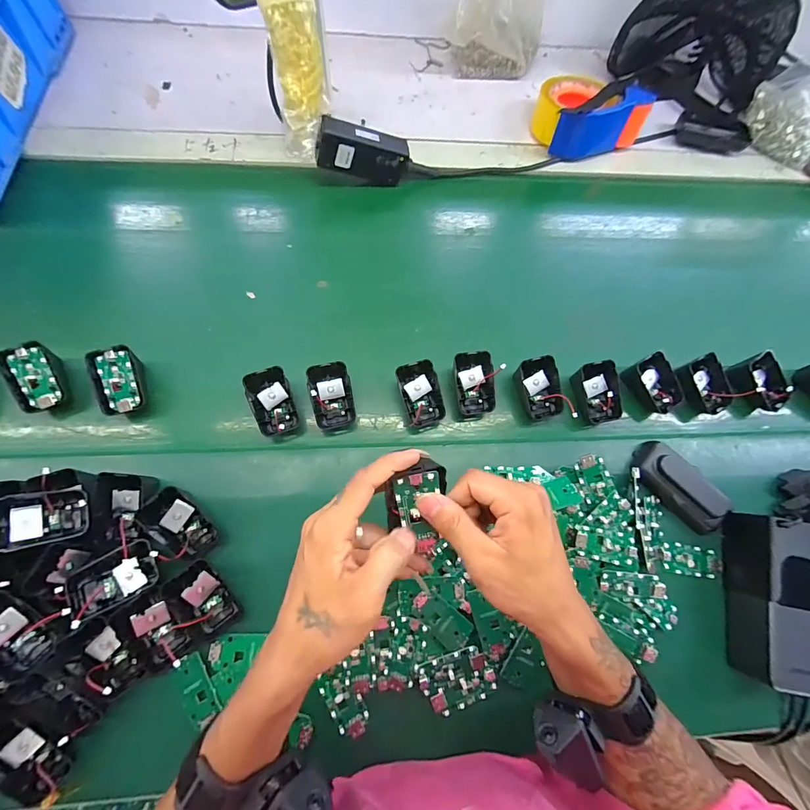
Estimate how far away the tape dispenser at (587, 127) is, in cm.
56.5
